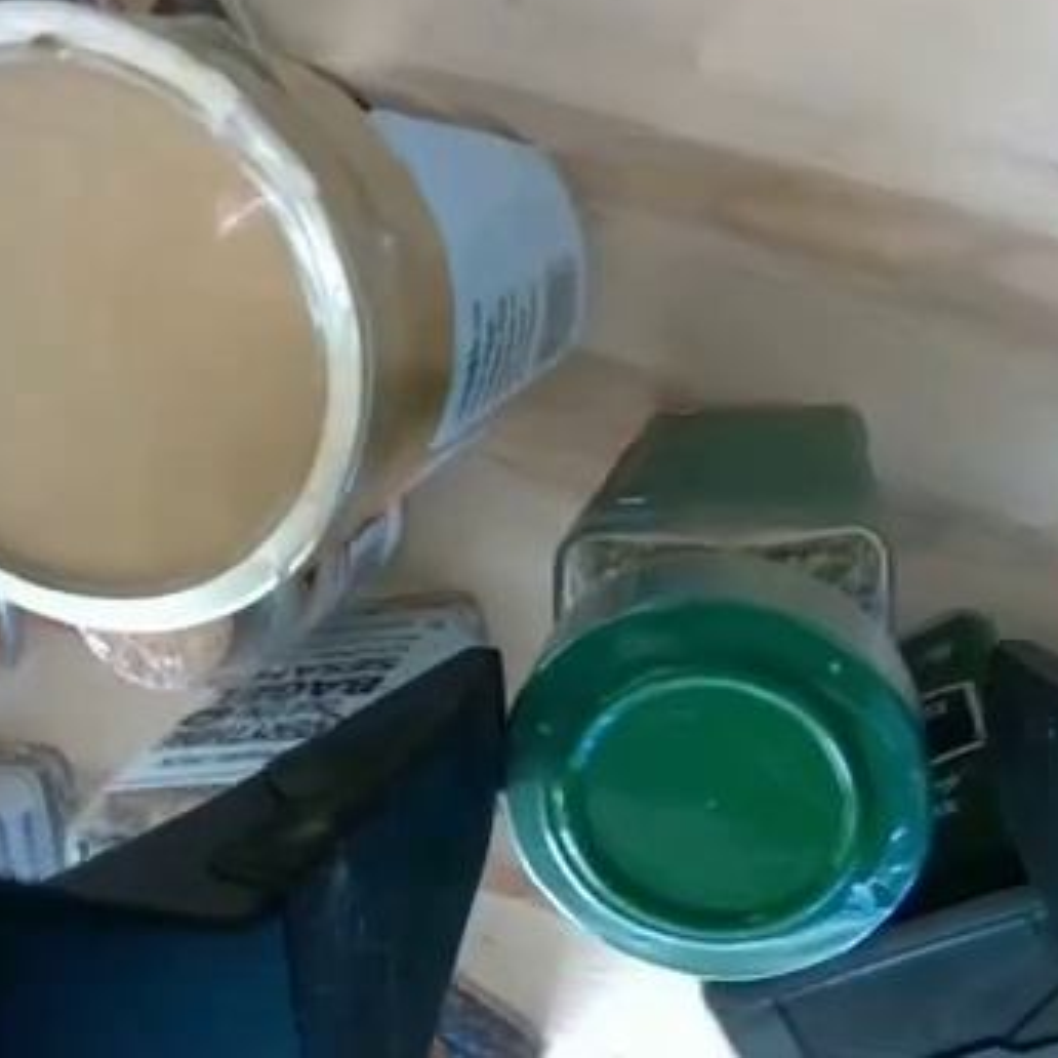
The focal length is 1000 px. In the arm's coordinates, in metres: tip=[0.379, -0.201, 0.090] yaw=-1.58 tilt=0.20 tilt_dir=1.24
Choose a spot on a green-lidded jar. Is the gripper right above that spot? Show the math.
Green-lidded jar: pixel (718, 767)
Going straight down, the gripper lands at: (754, 686)
Error right in the image: about -0.001 m
Error up in the image: about 0.001 m
Image right, in the arm's axes = (cos(yaw), sin(yaw)) = (cos(-1.58), sin(-1.58)) = (-0.009, -1.000)
Image up, in the arm's axes = (-sin(yaw), cos(yaw)) = (1.000, -0.009)
Move = error right * image right + error up * image up = -0.001 * (-0.009, -1.000) + 0.001 * (1.000, -0.009) = (0.001, 0.001) m
New position = tip + move = (0.379, -0.201) + (0.001, 0.001) = (0.380, -0.200) m
Length of the move = sqrt(0.001^2 + 0.001^2) = 0.001 m
Lined up (within 0.02 m)? 0.001 < 0.02, so yes
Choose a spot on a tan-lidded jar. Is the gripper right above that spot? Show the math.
Tan-lidded jar: pixel (75, 318)
Going straight down, the gripper lands at: (754, 686)
Error right in the image: about -0.060 m
Error up in the image: about 0.041 m
Image right, in the arm's axes = (cos(yaw), sin(yaw)) = (cos(-1.58), sin(-1.58)) = (-0.009, -1.000)
Image up, in the arm's axes = (-sin(yaw), cos(yaw)) = (1.000, -0.009)
Move = error right * image right + error up * image up = -0.060 * (-0.009, -1.000) + 0.041 * (1.000, -0.009) = (0.042, 0.060) m
New position = tip + move = (0.379, -0.201) + (0.042, 0.060) = (0.421, -0.141) m
Length of the move = sqrt(0.042^2 + 0.060^2) = 0.073 m
Lined up (within 0.02 m)? 0.073 >= 0.02, so no
